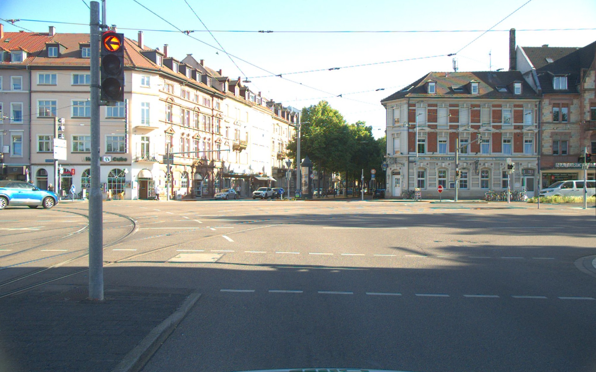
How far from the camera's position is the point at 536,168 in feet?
191

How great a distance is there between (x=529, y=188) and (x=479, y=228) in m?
46.0

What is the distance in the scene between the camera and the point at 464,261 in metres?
10.0

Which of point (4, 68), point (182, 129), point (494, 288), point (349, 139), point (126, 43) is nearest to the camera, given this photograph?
point (126, 43)

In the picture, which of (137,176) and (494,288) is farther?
(137,176)

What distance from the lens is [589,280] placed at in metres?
8.33

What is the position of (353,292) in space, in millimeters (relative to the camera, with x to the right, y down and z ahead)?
(716, 1484, 7122)

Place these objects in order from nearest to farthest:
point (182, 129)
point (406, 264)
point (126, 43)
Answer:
point (126, 43) → point (406, 264) → point (182, 129)

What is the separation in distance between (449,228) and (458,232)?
1317 mm

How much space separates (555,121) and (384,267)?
57350 mm

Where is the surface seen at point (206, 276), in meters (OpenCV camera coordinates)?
(-1.51, 1.40, 7.87)

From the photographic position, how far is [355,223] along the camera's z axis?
18.7m

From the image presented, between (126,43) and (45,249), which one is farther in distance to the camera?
(45,249)

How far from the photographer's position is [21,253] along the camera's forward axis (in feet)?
33.5

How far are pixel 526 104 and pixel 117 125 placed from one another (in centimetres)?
4711

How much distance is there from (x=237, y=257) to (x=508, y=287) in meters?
4.94

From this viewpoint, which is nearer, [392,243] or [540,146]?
[392,243]

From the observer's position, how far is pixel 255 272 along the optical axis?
27.4 feet

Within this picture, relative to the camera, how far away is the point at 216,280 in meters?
7.71

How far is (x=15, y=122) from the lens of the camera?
57182 mm

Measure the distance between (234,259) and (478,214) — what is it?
16.9 m

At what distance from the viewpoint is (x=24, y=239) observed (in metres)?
12.9

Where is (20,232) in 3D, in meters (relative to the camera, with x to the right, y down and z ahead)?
(-8.30, 1.38, 14.72)
